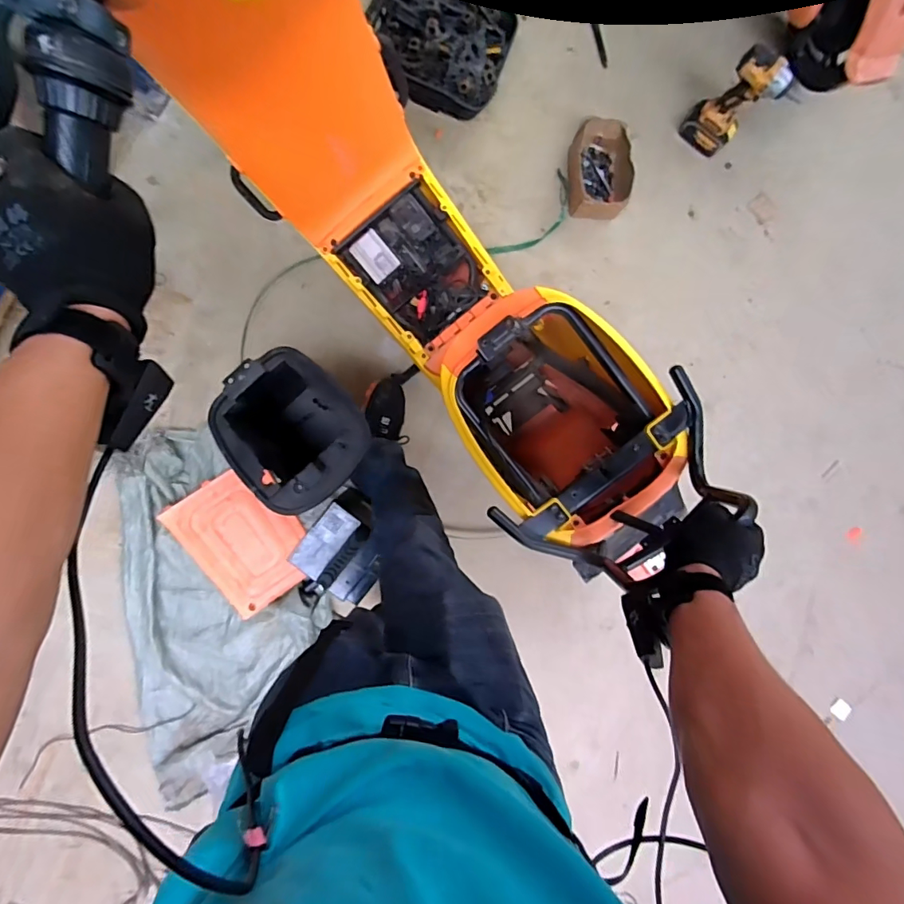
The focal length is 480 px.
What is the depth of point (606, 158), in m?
1.187
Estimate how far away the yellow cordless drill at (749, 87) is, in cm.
117.1
